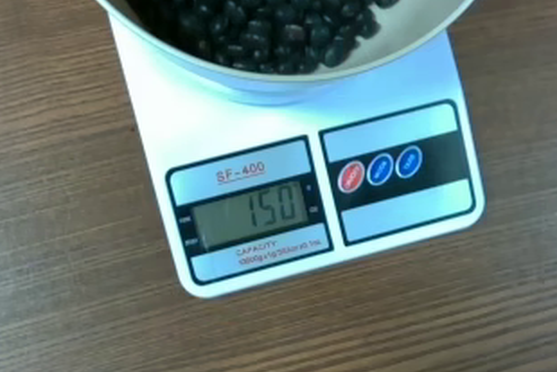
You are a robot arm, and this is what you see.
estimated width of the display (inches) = 0.8
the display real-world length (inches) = 2.0
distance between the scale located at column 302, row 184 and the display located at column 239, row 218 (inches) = 1.3
